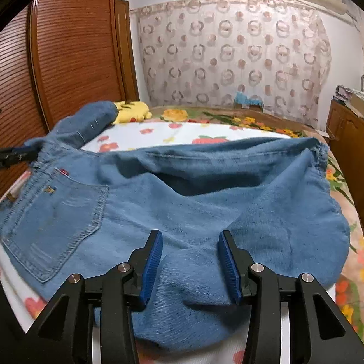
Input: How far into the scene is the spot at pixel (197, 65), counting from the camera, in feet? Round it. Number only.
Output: 6
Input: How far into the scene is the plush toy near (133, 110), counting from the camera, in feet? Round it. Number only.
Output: 4
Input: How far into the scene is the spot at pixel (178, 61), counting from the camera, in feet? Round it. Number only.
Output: 6
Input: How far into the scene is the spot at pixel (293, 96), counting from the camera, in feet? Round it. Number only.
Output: 5
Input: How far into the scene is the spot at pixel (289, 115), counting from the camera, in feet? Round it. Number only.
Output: 5
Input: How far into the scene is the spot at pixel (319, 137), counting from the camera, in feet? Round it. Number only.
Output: 3
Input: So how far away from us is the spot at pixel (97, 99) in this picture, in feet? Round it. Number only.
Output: 3
